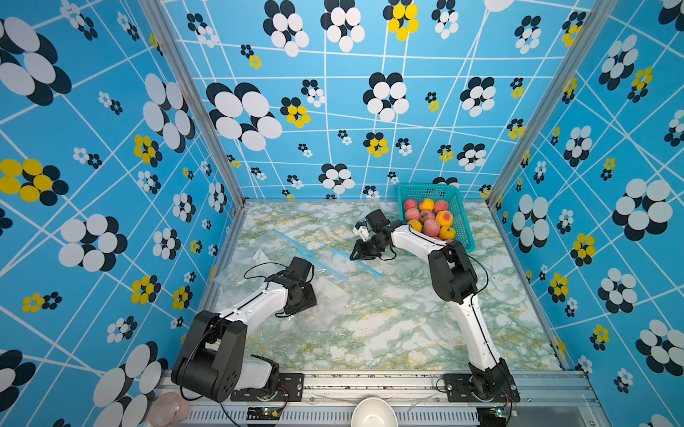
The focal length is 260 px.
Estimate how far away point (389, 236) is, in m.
0.799
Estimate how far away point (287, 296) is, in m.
0.639
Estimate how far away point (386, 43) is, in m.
0.790
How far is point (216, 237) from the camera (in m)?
1.099
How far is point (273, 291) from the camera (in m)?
0.600
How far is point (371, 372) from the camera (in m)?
0.789
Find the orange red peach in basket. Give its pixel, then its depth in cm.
(444, 217), 107.8 cm
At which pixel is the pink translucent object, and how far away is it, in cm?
(168, 409), 71.3 cm
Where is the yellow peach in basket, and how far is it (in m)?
(427, 204), 1.139 m
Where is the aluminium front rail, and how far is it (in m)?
(331, 399), 0.737 m
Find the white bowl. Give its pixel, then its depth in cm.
(372, 411), 69.1 cm
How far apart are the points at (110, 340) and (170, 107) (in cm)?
65.5
